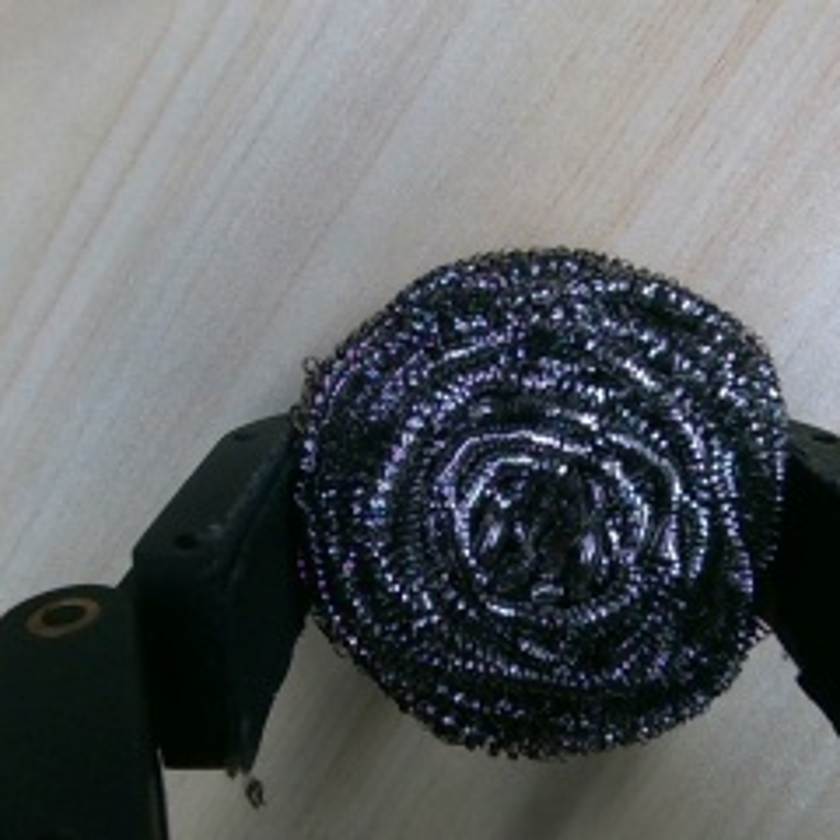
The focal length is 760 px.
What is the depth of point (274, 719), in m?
0.118
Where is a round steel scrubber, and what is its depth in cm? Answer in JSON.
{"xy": [544, 418], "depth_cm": 8.1}
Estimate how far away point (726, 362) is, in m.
0.082
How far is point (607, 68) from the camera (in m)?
0.117
